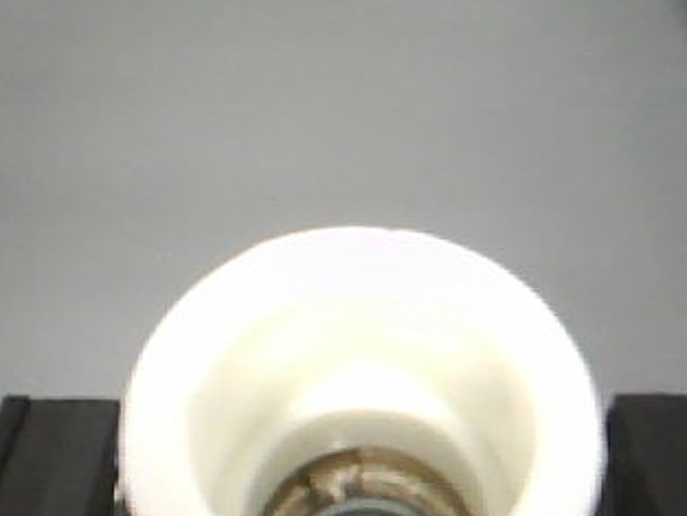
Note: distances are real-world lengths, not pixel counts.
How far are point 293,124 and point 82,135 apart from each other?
1.055 feet

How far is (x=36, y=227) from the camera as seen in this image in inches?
61.02

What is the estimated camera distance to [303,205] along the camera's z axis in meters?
1.578

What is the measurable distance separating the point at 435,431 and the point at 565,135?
1.603 m

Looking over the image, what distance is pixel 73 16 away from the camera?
72.04 inches

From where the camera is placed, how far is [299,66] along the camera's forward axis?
5.783 ft

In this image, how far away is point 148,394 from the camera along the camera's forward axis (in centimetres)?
10.5

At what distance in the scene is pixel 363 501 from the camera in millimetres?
120

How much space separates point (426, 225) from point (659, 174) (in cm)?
37.2

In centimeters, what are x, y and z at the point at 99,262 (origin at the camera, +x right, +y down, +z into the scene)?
(-33.5, 0.5, 150.9)

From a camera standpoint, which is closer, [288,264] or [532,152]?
[288,264]

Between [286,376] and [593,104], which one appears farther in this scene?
[593,104]

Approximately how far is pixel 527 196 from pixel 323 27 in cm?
48.8

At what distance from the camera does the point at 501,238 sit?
1.549m

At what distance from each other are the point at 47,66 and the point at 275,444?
5.694ft

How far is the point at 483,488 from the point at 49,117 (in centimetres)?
165.5

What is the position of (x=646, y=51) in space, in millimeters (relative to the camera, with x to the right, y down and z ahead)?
(508, -346, 1795)

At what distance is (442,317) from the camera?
0.116 m

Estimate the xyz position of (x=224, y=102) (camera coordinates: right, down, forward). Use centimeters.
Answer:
(-18.7, -24.7, 170.9)

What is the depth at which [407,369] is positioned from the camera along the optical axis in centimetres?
12.1

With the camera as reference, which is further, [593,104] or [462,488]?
[593,104]
